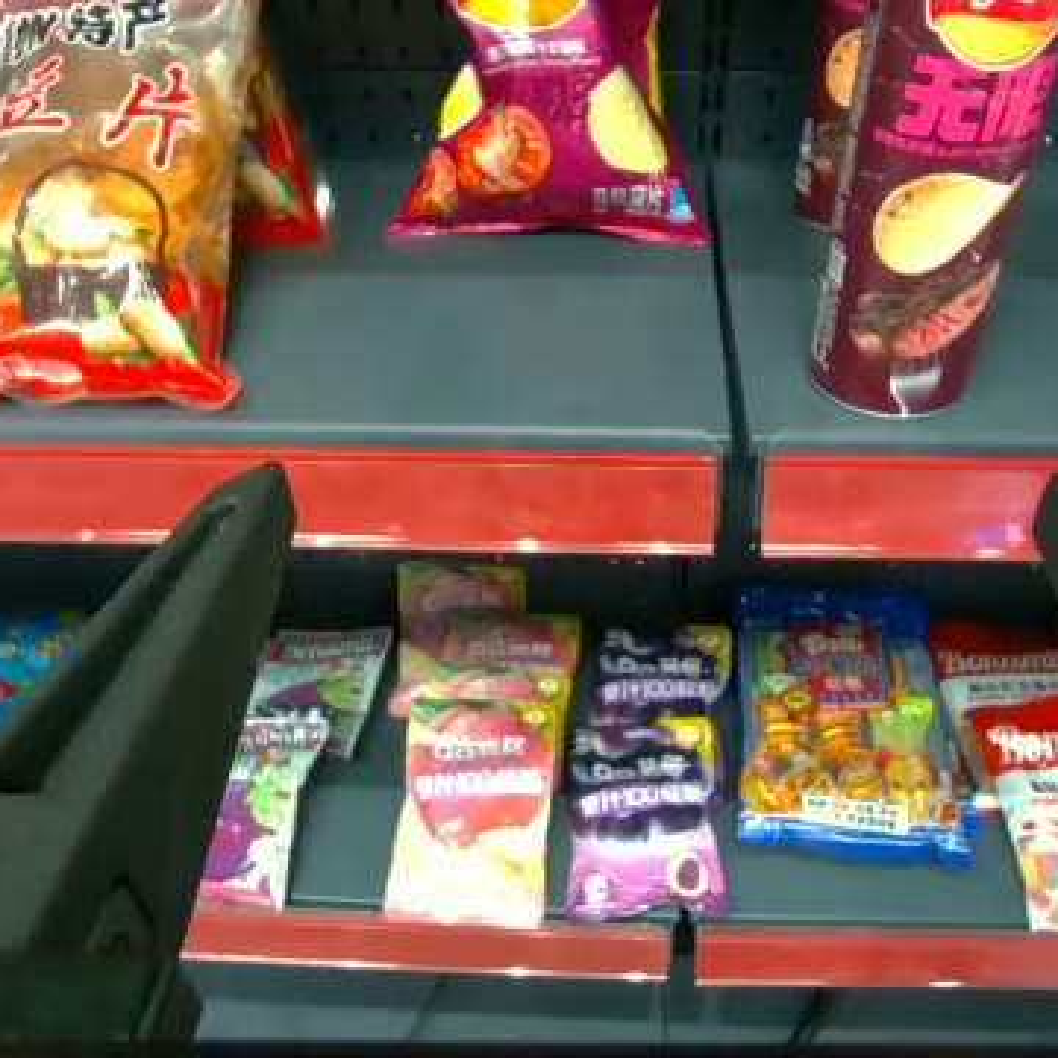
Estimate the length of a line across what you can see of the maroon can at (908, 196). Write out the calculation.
Actual span ≈ 6.0 cm
Edge pixels: (842, 185), (1013, 214)
Span in the image = √((1013 − 842)² + (214 − 185)²) = 173 px
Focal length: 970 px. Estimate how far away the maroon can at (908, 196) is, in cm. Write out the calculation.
Distance from the camera = focal length × actual span ÷ span in the image = 970 × 6.0 ÷ 173 = 33.6 cm
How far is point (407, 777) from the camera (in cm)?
73.1
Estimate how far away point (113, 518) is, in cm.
39.5
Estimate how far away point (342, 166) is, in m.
0.59
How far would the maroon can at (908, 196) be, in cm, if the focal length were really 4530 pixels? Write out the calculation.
Distance from the camera = focal length × actual span ÷ span in the image = 4530 × 6.0 ÷ 173 = 157.1 cm
